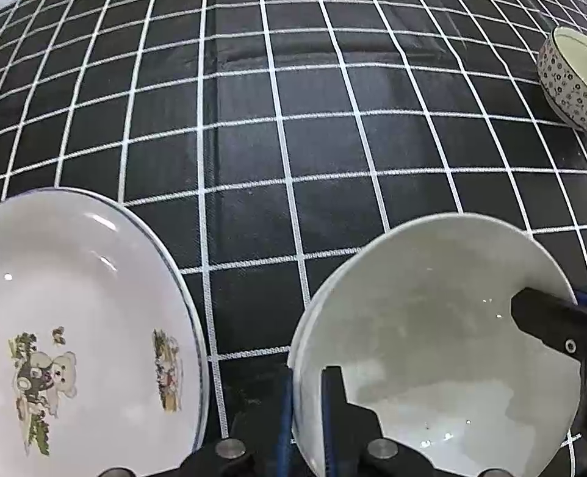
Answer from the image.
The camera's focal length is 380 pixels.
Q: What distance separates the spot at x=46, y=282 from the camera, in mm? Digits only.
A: 162
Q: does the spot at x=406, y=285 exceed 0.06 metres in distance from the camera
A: yes
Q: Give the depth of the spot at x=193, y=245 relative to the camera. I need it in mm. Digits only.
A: 198
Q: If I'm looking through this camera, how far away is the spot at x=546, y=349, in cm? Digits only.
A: 12
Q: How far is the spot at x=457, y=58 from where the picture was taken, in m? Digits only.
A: 0.27
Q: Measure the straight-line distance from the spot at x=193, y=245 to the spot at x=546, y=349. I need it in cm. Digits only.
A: 18
